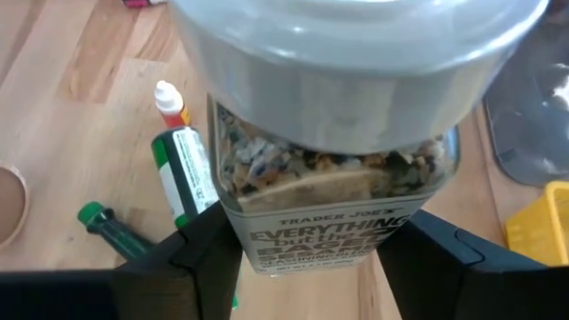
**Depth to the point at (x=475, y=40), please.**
Maybe 0.034m.

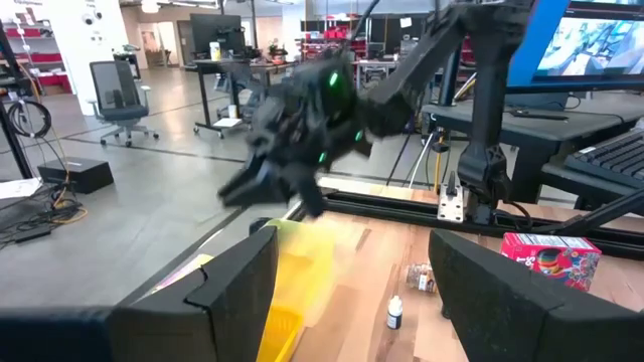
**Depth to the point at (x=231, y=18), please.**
Maybe 3.709m.

